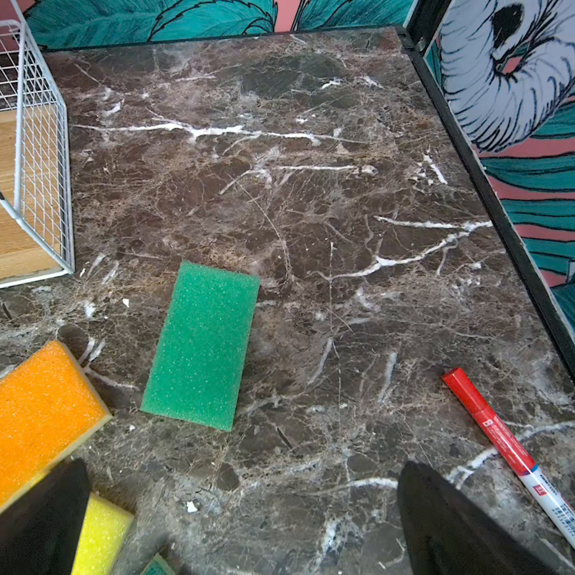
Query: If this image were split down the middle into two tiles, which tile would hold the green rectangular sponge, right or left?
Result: left
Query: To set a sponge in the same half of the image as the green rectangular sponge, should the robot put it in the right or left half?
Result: left
